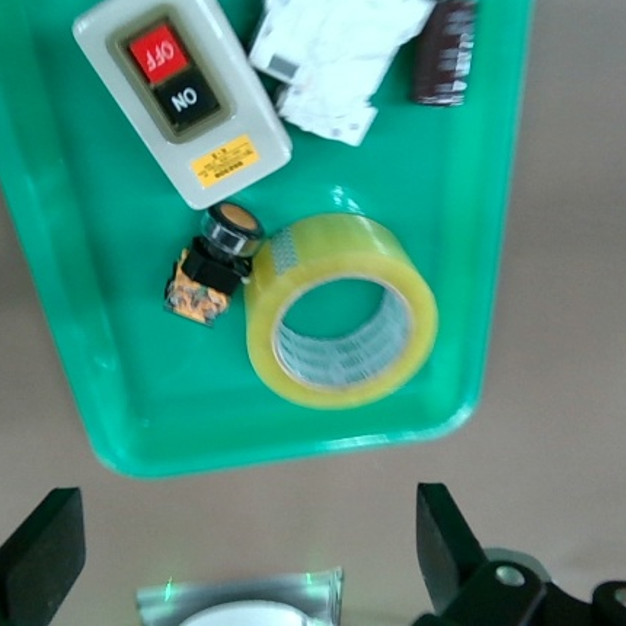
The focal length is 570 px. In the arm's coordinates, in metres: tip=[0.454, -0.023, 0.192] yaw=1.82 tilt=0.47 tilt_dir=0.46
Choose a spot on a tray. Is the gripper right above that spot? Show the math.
Tray: pixel (172, 399)
Where the gripper would land: (235, 241)
Error right in the image: about -0.052 m
Error up in the image: about -0.135 m
Image right, in the arm's axes = (cos(yaw), sin(yaw)) = (cos(1.82), sin(1.82)) = (-0.247, 0.969)
Image up, in the arm's axes = (-sin(yaw), cos(yaw)) = (-0.969, -0.247)
Move = error right * image right + error up * image up = -0.052 * (-0.247, 0.969) + (-0.135) * (-0.969, -0.247) = (0.144, -0.017) m
Goal = tip + move = (0.454, -0.023) + (0.144, -0.017) = (0.598, -0.040) m
Distance to move = sqrt(0.144^2 + (-0.017)^2) = 0.145 m
Lined up (within 0.02 m)? 0.145 >= 0.02, so no
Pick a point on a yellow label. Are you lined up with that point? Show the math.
Yellow label: pixel (233, 156)
Where the gripper would land: (235, 241)
Error right in the image: about 0.002 m
Error up in the image: about 0.052 m
Image right, in the arm's axes = (cos(yaw), sin(yaw)) = (cos(1.82), sin(1.82)) = (-0.247, 0.969)
Image up, in the arm's axes = (-sin(yaw), cos(yaw)) = (-0.969, -0.247)
Move = error right * image right + error up * image up = 0.002 * (-0.247, 0.969) + 0.052 * (-0.969, -0.247) = (-0.051, -0.011) m
Goal = tip + move = (0.454, -0.023) + (-0.051, -0.011) = (0.403, -0.034) m
Distance to move = sqrt((-0.051)^2 + (-0.011)^2) = 0.052 m
Lined up (within 0.02 m)? 0.052 >= 0.02, so no
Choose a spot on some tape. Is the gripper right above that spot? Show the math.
Tape: pixel (360, 367)
Where the gripper would land: (235, 241)
Error right in the image: about 0.072 m
Error up in the image: about -0.094 m
Image right, in the arm's axes = (cos(yaw), sin(yaw)) = (cos(1.82), sin(1.82)) = (-0.247, 0.969)
Image up, in the arm's axes = (-sin(yaw), cos(yaw)) = (-0.969, -0.247)
Move = error right * image right + error up * image up = 0.072 * (-0.247, 0.969) + (-0.094) * (-0.969, -0.247) = (0.073, 0.093) m
Goal = tip + move = (0.454, -0.023) + (0.073, 0.093) = (0.527, 0.070) m
Distance to move = sqrt(0.073^2 + 0.093^2) = 0.118 m
Lined up (within 0.02 m)? 0.118 >= 0.02, so no
